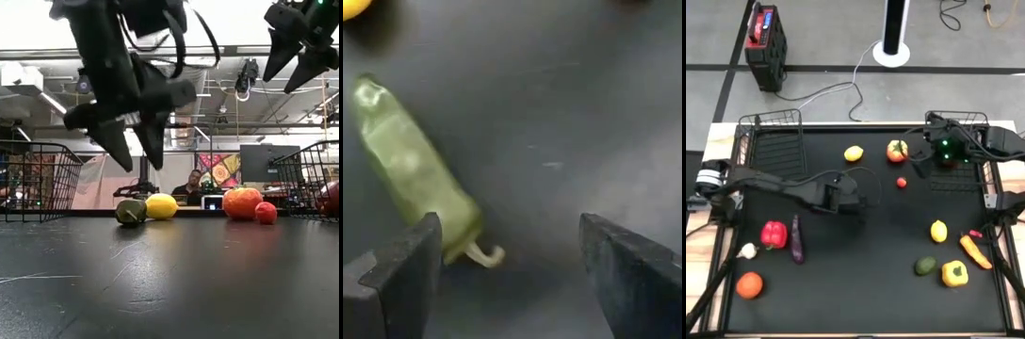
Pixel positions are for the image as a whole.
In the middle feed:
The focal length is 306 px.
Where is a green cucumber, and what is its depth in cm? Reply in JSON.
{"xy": [413, 173], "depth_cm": 15.4}
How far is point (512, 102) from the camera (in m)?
0.193
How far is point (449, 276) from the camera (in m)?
0.175
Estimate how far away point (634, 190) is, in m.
0.180
